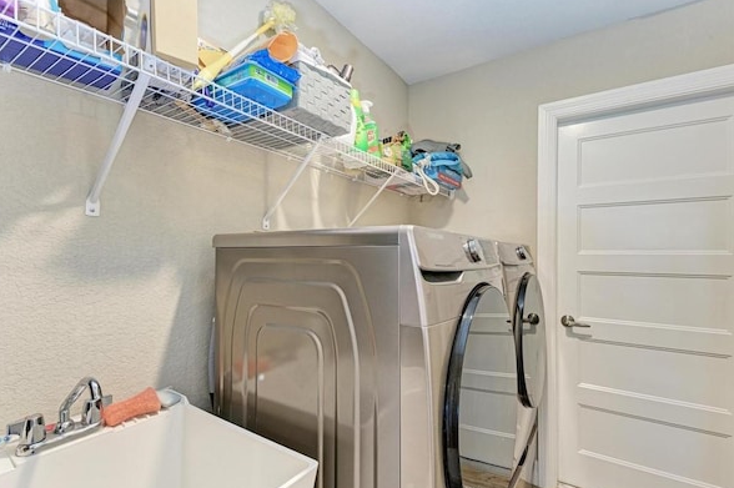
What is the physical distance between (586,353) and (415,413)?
182 cm

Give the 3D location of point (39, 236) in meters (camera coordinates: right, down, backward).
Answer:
(-0.86, -0.02, -1.01)

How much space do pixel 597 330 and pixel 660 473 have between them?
0.81 m

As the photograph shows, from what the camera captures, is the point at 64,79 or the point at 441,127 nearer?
the point at 64,79

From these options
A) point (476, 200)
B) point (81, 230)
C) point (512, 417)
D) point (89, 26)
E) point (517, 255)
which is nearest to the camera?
point (89, 26)

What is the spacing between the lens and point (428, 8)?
6.58 feet

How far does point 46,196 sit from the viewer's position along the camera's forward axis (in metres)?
1.02

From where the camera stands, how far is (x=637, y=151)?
83.2 inches

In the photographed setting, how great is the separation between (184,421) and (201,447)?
10 centimetres

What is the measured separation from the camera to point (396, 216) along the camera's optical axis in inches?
107

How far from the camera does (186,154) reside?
1365 millimetres

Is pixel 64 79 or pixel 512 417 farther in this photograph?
pixel 512 417

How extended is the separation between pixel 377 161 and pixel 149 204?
0.98 m

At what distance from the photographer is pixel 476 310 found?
1.06 metres

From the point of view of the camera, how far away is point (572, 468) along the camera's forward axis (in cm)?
220

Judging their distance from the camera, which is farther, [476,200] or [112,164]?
[476,200]

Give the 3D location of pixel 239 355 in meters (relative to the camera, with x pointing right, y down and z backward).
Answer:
(-0.42, 0.37, -1.25)

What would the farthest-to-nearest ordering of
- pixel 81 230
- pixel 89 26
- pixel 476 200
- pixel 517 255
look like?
pixel 476 200 > pixel 517 255 > pixel 81 230 > pixel 89 26

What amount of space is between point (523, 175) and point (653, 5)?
106 cm

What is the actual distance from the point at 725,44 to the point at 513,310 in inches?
67.8

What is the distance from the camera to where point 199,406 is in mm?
1365

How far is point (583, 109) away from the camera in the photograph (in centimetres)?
221

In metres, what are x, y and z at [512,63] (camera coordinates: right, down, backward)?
(0.96, -1.19, -2.48)
